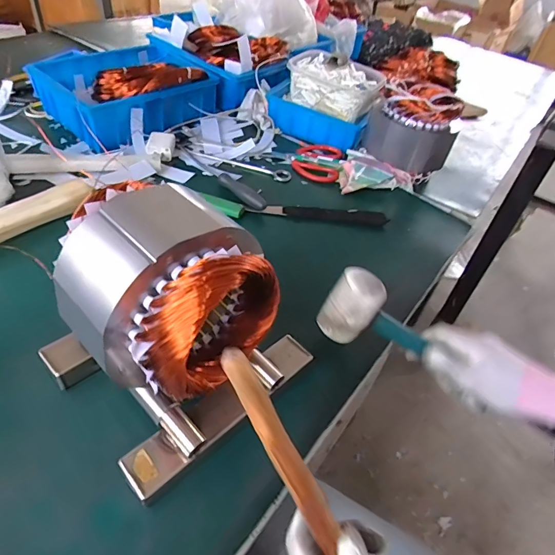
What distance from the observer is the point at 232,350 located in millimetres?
293

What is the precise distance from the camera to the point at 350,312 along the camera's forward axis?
1.324 ft

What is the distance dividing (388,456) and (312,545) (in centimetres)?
91.0

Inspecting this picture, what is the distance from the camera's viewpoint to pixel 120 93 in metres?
0.676

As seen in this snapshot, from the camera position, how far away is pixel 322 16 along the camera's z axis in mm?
1016

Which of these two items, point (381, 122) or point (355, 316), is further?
point (381, 122)

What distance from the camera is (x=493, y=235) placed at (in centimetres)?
95.6

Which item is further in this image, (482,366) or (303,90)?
(303,90)

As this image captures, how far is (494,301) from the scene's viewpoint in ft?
5.330

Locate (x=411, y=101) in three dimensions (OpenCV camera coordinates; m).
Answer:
(0.207, -0.273, 0.632)

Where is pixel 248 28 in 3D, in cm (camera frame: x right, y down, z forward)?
(-6.7, -56.8, 92.9)

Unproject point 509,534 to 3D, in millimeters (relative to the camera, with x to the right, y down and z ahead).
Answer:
(581, 643, 1019)

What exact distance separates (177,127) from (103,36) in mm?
1747

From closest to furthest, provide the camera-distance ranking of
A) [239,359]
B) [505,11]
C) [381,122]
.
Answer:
[239,359]
[381,122]
[505,11]

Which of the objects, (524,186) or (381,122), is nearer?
(381,122)

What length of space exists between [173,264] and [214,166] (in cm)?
44.5

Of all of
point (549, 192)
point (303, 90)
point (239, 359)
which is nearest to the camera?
point (239, 359)

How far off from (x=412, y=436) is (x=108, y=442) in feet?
3.239

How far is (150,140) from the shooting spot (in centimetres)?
69.3

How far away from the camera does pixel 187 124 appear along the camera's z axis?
0.761 metres

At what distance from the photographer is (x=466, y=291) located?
112.9cm

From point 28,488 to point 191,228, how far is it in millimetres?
241

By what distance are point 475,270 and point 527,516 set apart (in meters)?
0.640
